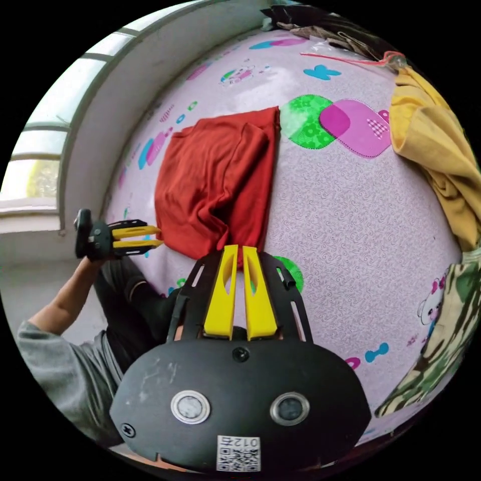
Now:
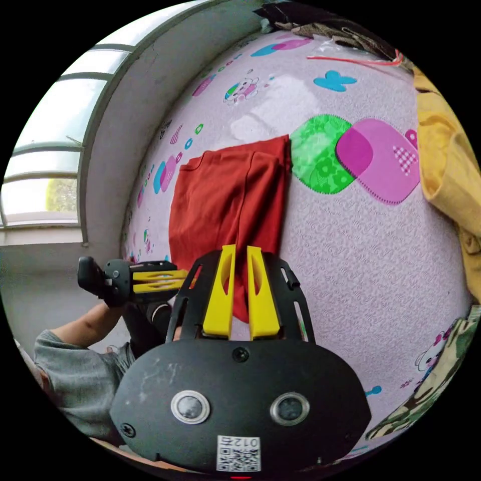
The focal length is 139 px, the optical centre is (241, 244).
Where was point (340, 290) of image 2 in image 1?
[333, 230]
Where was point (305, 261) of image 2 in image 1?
[297, 205]
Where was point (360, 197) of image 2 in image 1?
[341, 151]
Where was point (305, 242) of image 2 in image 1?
[296, 188]
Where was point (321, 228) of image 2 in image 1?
[309, 175]
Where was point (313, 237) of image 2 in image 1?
[303, 183]
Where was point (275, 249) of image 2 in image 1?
[267, 197]
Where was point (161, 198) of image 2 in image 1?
[146, 172]
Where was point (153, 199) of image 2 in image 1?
[137, 176]
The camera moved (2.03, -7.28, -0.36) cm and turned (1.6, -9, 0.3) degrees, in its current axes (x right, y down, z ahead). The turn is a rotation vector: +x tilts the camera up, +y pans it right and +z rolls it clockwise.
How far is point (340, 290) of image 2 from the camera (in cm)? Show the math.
In image 1: (333, 230)
Lens distortion: too large to triangulate
Estimated depth ≈ 14.3 cm
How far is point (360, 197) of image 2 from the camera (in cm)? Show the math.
In image 1: (341, 151)
Lens distortion: too large to triangulate
Estimated depth ≈ 12.6 cm
